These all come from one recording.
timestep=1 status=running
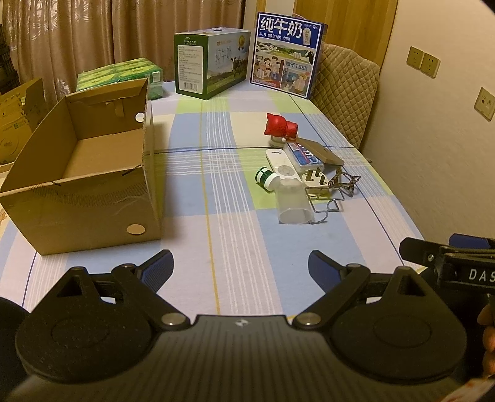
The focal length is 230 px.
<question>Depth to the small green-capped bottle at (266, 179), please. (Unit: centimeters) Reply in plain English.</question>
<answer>The small green-capped bottle at (266, 179) lies at roughly 38.7 cm from the camera.</answer>
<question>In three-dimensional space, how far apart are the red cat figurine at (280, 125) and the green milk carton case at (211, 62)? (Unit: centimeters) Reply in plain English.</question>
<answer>The actual distance between the red cat figurine at (280, 125) and the green milk carton case at (211, 62) is close to 31.4 cm.</answer>
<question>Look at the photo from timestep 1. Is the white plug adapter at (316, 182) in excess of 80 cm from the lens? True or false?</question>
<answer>false</answer>
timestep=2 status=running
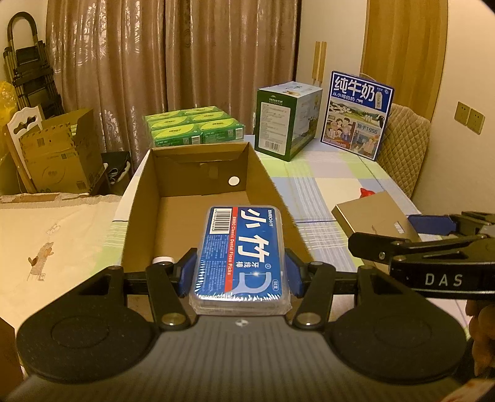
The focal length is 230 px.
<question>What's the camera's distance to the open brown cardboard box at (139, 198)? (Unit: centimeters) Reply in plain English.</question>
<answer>The open brown cardboard box at (139, 198) sits 33.7 cm from the camera.</answer>
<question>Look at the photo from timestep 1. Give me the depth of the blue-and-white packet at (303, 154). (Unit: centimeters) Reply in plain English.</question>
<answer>Relative to the camera, the blue-and-white packet at (303, 154) sits at a depth of 43.6 cm.</answer>
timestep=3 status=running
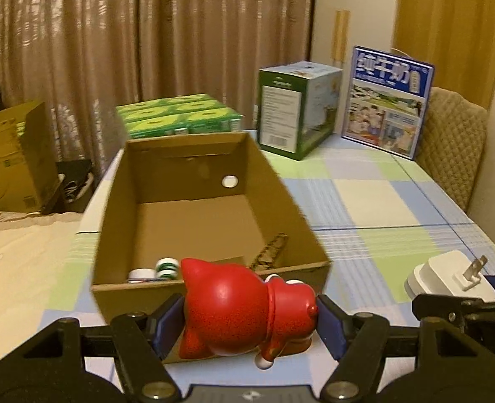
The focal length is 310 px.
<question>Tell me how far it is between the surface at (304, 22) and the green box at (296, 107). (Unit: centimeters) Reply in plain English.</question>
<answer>A straight line from the surface at (304, 22) to the green box at (296, 107) would be 106.1 cm long.</answer>
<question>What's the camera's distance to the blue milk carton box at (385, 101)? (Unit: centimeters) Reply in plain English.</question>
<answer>The blue milk carton box at (385, 101) appears at a camera distance of 77.3 cm.</answer>
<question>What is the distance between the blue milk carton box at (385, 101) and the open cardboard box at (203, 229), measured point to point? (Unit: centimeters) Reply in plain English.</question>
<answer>Measured in 3D, the distance from the blue milk carton box at (385, 101) to the open cardboard box at (203, 229) is 61.2 cm.</answer>
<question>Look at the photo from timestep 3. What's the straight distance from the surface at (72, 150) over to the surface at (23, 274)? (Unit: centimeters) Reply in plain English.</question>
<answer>The Euclidean distance from the surface at (72, 150) to the surface at (23, 274) measures 115.5 cm.</answer>
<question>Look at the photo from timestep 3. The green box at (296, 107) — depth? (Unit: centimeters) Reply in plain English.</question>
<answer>The camera sees the green box at (296, 107) at a depth of 68.3 cm.</answer>
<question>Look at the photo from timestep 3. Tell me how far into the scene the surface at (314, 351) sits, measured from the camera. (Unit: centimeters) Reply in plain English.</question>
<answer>From the lens, the surface at (314, 351) is about 32.8 cm away.</answer>
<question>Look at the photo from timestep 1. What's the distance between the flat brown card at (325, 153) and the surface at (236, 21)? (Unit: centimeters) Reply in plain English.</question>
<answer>The real-world distance between the flat brown card at (325, 153) and the surface at (236, 21) is approximately 135.9 cm.</answer>
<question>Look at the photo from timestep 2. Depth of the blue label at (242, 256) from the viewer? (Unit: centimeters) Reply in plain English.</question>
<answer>The blue label at (242, 256) has a depth from the camera of 13.2 cm.</answer>
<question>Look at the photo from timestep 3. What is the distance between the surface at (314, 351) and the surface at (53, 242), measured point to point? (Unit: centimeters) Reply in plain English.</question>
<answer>Measured in 3D, the distance from the surface at (314, 351) to the surface at (53, 242) is 87.5 cm.</answer>
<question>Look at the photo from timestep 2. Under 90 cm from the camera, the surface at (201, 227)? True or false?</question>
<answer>true</answer>
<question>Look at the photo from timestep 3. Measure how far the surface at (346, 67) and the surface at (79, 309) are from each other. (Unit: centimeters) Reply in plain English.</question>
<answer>The distance of the surface at (346, 67) from the surface at (79, 309) is about 118.6 cm.</answer>
